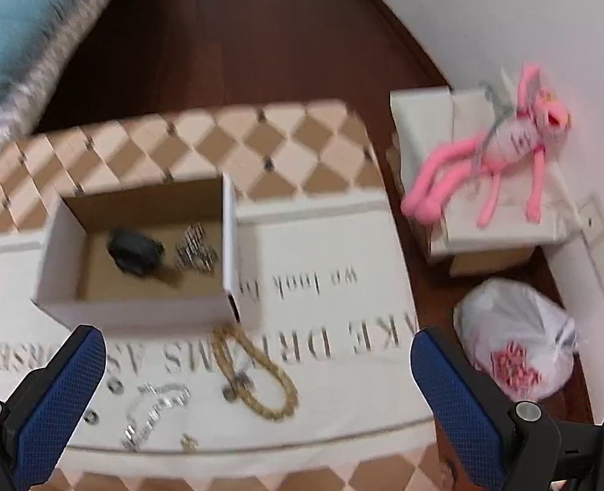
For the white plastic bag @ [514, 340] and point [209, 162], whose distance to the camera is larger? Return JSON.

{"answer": "white plastic bag @ [514, 340]"}

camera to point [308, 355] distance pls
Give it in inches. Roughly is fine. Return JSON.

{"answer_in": 13}

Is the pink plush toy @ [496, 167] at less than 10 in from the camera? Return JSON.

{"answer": false}

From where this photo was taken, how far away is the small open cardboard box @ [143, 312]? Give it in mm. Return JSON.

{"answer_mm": 293}

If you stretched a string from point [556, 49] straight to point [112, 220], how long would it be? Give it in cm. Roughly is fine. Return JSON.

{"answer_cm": 87}

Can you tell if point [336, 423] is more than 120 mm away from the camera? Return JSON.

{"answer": true}

